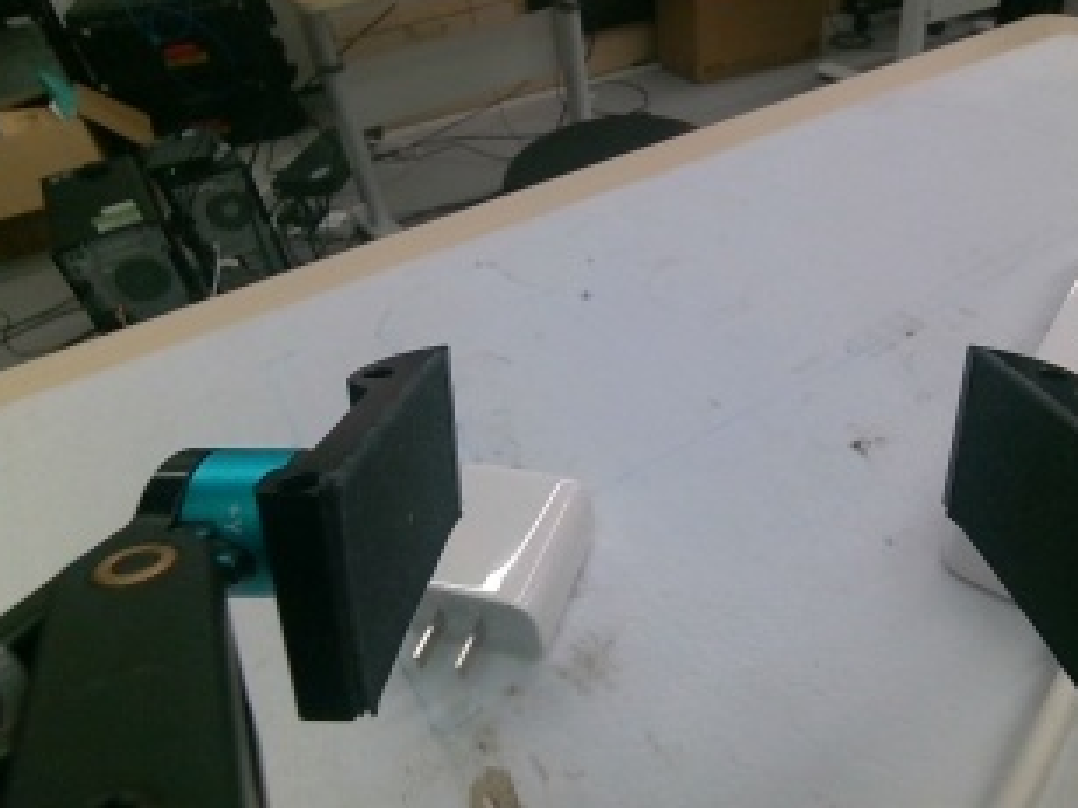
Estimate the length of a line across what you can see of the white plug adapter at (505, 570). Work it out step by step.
Real size ≈ 5.4 cm
Opposite edges: (479, 649), (538, 474)
Apparent size = sqrt((538 - 479)^2 + (649 - 474)^2) = 185 px
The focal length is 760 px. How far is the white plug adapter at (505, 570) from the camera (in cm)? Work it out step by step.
Distance from the camera = focal length * real size / apparent size = 760 * 5.4 / 185 = 22.2 cm
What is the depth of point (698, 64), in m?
2.605
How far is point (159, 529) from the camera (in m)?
0.069
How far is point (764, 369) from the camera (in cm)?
31.2
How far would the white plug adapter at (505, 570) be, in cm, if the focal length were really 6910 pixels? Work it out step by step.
Distance from the camera = focal length * real size / apparent size = 6910 * 5.4 / 185 = 201.7 cm
